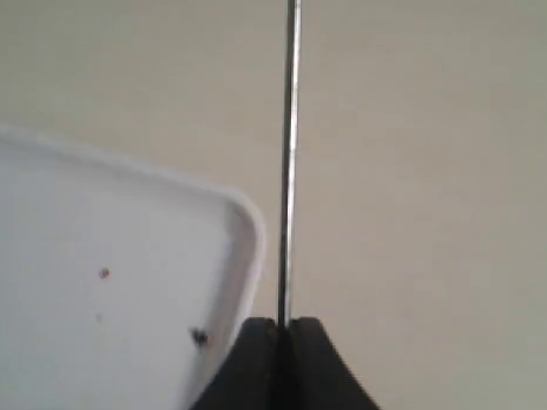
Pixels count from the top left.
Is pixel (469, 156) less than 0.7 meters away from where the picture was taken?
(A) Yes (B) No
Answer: (A)
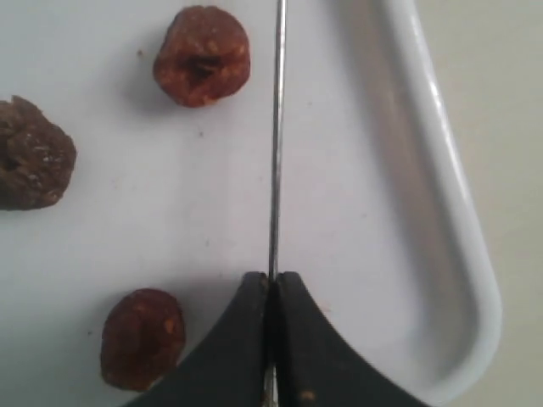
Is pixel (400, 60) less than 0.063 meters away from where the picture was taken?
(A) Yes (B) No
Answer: (B)
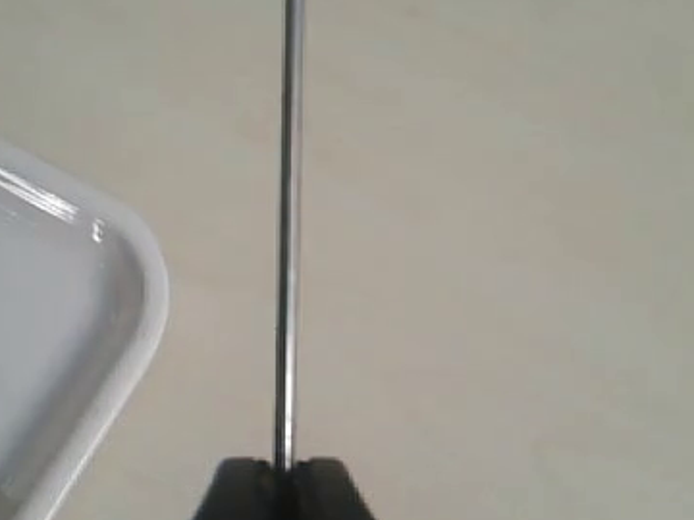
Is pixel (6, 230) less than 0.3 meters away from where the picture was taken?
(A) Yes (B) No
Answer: (A)
